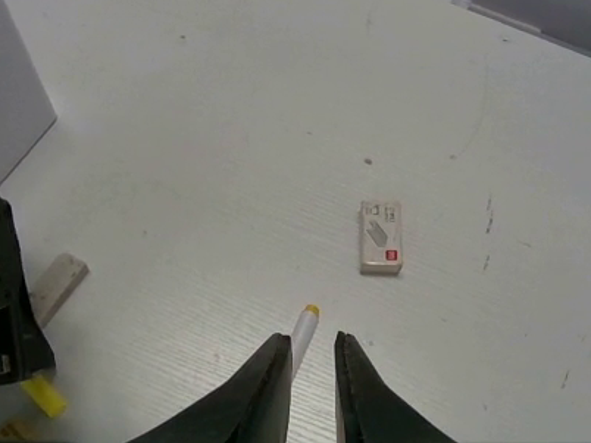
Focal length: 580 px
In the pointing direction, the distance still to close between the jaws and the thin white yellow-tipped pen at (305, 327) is 0.153 meters.
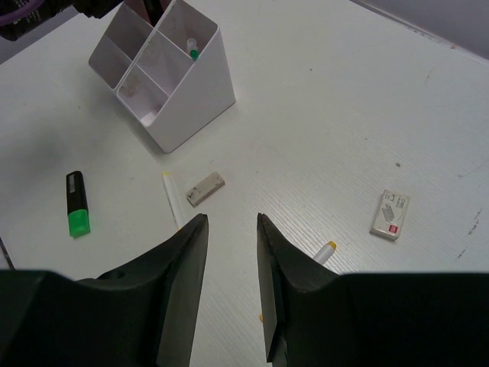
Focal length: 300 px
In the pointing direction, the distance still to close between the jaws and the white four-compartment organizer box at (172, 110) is 0.249 meters.
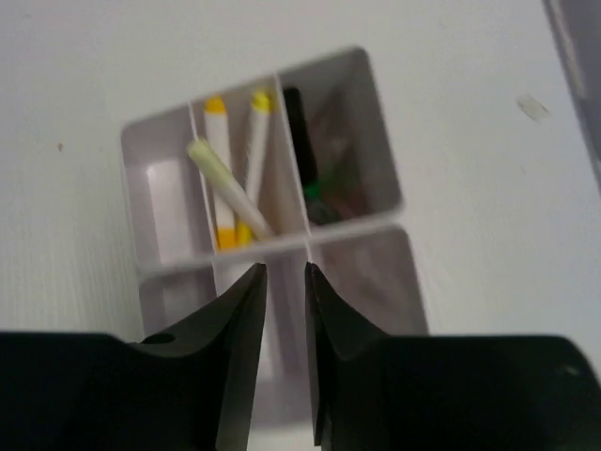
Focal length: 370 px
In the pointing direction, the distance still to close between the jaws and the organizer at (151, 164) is 0.145 meters.
